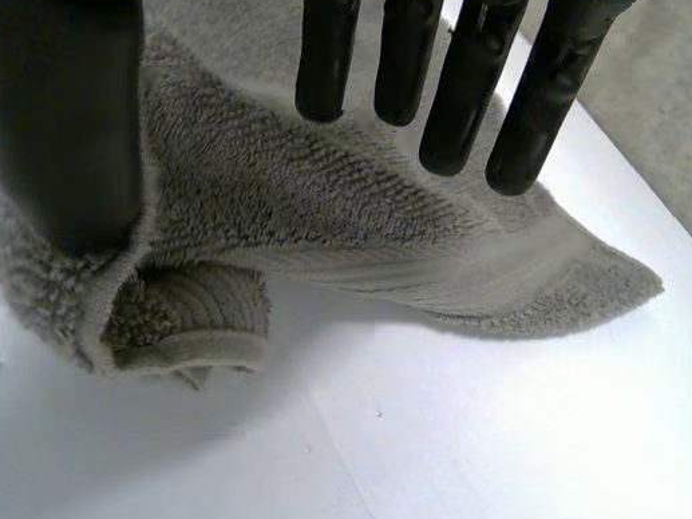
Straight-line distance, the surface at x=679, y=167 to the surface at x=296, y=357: 0.550 m.
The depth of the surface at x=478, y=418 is 0.213 m.
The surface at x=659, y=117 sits 0.564 m from the camera.
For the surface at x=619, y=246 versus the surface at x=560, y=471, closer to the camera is the surface at x=560, y=471.
